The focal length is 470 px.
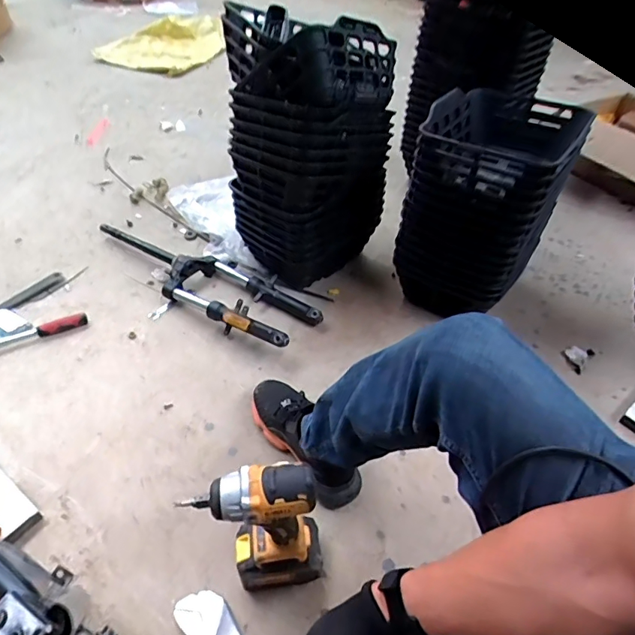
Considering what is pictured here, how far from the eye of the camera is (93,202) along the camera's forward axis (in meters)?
1.471

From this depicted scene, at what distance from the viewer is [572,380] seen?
1001 millimetres

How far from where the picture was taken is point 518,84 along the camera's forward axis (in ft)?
3.846

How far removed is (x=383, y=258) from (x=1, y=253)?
3.478 feet

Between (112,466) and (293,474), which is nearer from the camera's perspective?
(293,474)

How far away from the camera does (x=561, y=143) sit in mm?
1010

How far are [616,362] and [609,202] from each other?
2.436ft

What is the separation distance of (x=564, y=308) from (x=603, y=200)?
60.3 centimetres

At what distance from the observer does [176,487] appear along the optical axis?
809 mm

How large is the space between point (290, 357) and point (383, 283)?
0.368m

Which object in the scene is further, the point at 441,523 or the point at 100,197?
the point at 100,197

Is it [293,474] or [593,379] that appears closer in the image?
[293,474]

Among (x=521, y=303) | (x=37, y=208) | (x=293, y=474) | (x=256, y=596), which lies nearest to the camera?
(x=293, y=474)

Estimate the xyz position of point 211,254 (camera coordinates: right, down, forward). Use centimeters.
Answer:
(-29.0, -17.1, 127.7)

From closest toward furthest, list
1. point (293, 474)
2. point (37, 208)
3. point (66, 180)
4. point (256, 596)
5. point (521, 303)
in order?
point (293, 474) → point (256, 596) → point (521, 303) → point (37, 208) → point (66, 180)

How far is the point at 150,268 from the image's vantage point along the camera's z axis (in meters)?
1.217

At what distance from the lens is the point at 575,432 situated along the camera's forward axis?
40.9 cm

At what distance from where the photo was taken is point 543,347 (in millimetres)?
1084

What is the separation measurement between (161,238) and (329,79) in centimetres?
63.2

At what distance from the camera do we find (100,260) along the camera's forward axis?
1.242m

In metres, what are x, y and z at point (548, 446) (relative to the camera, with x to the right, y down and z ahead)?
(0.200, 0.112, 0.406)

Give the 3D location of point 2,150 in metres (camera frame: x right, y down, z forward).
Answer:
(-1.183, -0.628, 1.757)

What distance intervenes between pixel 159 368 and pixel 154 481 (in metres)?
0.266
